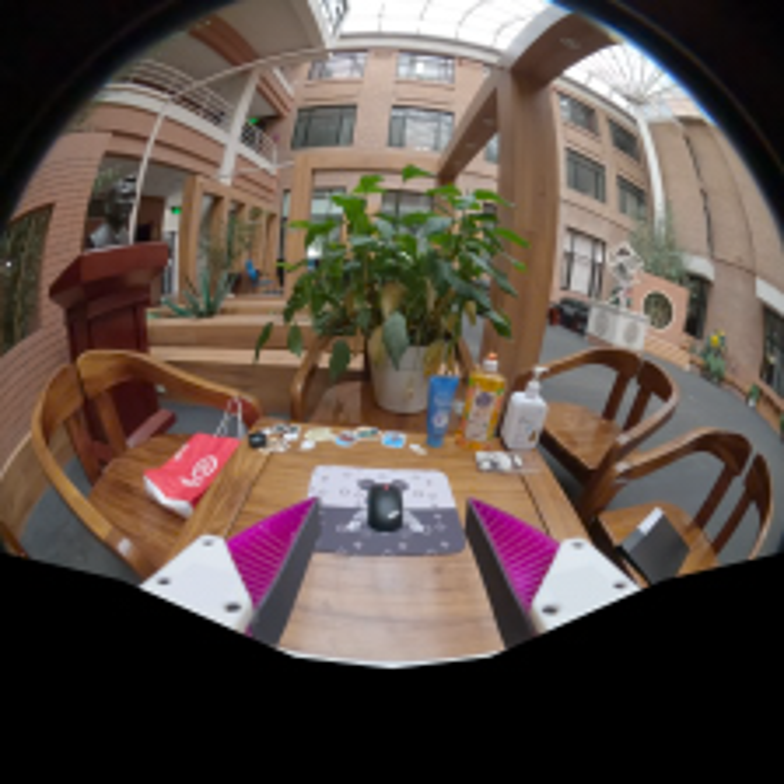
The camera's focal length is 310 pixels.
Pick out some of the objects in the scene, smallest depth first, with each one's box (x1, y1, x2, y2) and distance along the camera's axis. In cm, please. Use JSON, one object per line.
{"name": "black computer mouse", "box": [368, 483, 402, 532], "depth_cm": 47.1}
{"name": "gray mouse pad", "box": [308, 466, 466, 556], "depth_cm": 48.1}
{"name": "red paper bag", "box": [144, 434, 238, 518], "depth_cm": 60.3}
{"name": "orange soap bottle", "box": [455, 354, 508, 452], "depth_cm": 62.0}
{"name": "blue bottle", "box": [427, 374, 458, 448], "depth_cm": 62.8}
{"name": "white pump bottle", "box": [500, 368, 546, 452], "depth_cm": 62.8}
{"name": "small sticker", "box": [382, 430, 406, 448], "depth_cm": 68.7}
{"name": "wooden chair", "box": [290, 336, 472, 427], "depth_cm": 97.8}
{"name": "wooden chair", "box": [539, 350, 679, 518], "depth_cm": 106.8}

